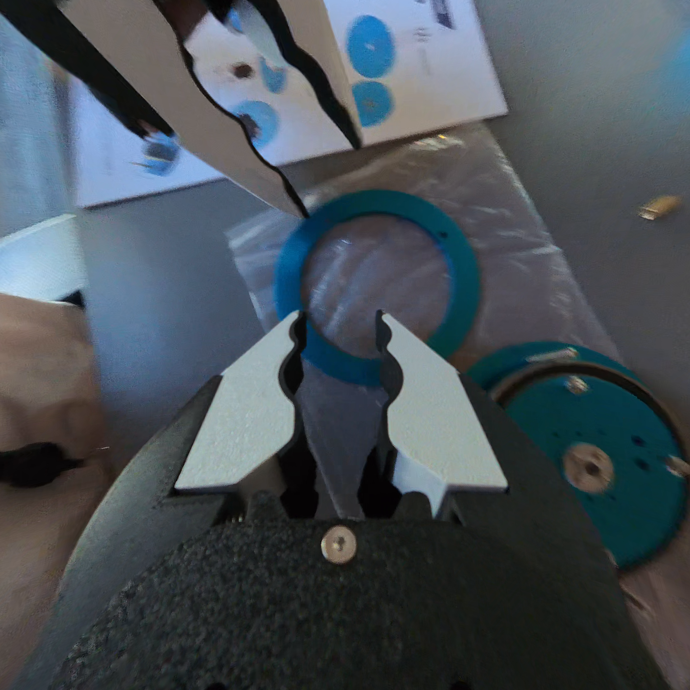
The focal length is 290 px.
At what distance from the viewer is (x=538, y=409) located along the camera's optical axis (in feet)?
0.440

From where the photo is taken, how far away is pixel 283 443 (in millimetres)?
71

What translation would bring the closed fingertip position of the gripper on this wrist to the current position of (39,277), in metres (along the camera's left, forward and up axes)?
(0.338, 0.169, 0.060)

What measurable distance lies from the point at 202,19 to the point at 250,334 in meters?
0.156

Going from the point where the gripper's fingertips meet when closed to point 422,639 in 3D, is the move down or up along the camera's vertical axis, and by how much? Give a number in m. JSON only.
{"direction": "down", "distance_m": 0.056}

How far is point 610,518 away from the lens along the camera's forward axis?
0.410 feet

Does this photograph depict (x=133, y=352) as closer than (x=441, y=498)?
No

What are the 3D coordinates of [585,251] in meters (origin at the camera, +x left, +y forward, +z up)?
(-0.140, 0.169, 0.054)

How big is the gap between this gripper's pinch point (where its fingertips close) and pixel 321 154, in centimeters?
11.6

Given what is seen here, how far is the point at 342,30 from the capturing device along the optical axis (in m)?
0.202

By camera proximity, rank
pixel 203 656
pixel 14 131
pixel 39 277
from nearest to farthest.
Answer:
pixel 203 656
pixel 39 277
pixel 14 131

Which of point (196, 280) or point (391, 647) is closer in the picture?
point (391, 647)

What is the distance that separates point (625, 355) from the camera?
0.159 m

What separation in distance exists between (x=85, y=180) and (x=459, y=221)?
0.251 metres

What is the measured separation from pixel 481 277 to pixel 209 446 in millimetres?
164

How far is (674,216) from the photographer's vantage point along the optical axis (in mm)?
168

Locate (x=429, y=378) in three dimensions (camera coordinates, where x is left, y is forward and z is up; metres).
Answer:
(-0.027, 0.092, -0.011)

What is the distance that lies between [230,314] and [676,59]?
1.056 feet

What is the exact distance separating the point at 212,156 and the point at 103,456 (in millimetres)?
181

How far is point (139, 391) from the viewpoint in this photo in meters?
0.173

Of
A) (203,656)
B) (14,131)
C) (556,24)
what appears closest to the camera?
(203,656)

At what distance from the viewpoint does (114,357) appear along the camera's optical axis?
6.99 inches

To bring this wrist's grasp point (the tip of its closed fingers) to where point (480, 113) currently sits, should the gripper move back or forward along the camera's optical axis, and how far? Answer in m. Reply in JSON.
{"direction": "forward", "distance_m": 0.034}

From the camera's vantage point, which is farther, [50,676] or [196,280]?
[196,280]

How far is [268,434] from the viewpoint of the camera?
0.074m

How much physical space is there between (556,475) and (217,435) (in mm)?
80

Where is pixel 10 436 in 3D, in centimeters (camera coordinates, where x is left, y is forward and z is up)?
(18.1, 15.7, -5.0)
